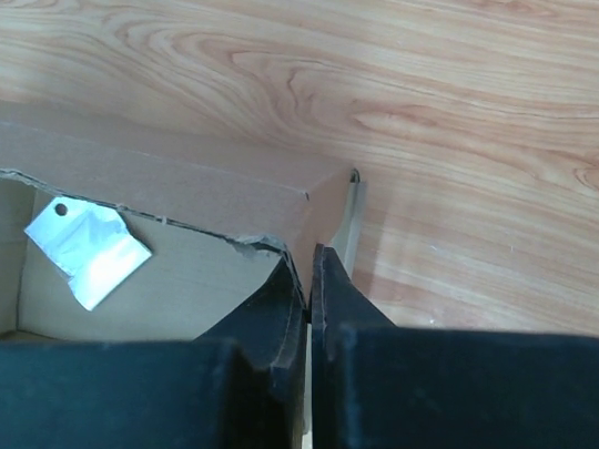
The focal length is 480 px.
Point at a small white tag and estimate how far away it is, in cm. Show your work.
Location: (79, 233)
Opposite edges: (51, 201), (119, 282)
Size in pixels = sqrt((119 - 51)^2 + (282 - 201)^2) = 106 px
Actual size: about 6.4 cm
Depth = focal length * actual size / size in pixels = 480 * 6.4 / 106 = 29.0 cm
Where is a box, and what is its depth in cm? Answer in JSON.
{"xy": [196, 208], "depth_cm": 10.7}
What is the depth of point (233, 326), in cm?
8.6
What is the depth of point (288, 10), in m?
0.285
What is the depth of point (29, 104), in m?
0.304
